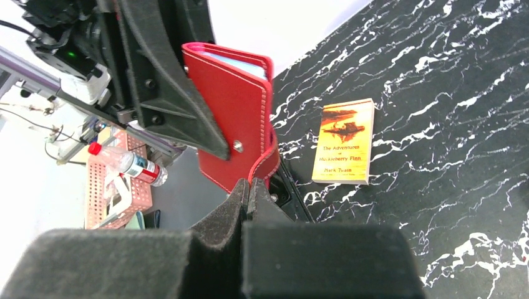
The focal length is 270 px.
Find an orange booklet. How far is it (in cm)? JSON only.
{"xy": [346, 129], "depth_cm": 55.0}
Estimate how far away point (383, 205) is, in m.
0.468
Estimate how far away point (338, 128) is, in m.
0.563
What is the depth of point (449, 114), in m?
0.474
